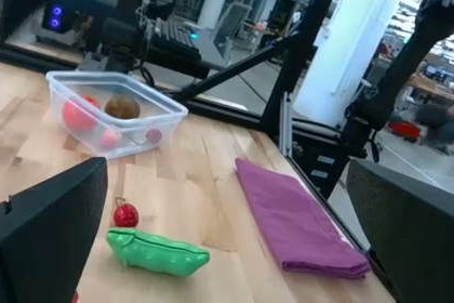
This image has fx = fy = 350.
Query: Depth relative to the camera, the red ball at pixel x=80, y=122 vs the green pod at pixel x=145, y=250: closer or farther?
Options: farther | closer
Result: farther
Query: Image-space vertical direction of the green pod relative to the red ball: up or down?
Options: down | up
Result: down
